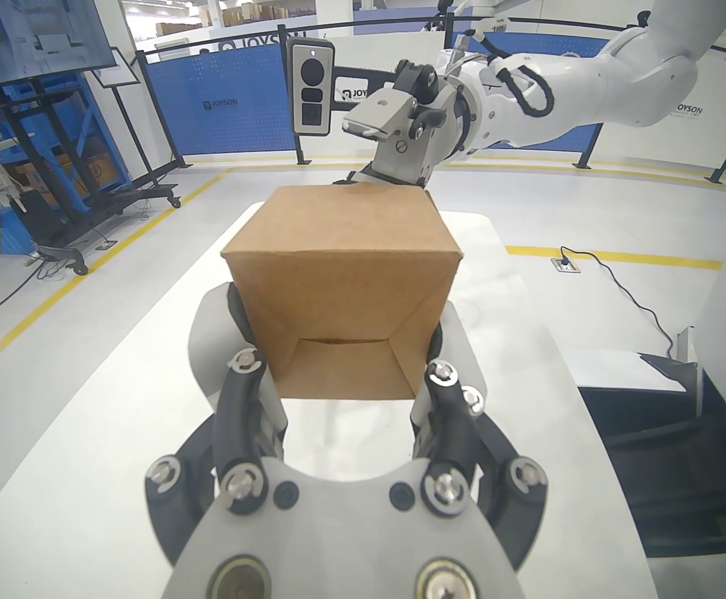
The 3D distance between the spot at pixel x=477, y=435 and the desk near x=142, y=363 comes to 40.6 cm.
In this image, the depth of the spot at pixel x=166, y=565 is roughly 18.9 cm.
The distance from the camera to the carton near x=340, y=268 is 9.2 cm.
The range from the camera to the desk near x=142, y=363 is 34.2 cm.
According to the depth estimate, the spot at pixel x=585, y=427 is 27.3 cm from the camera.
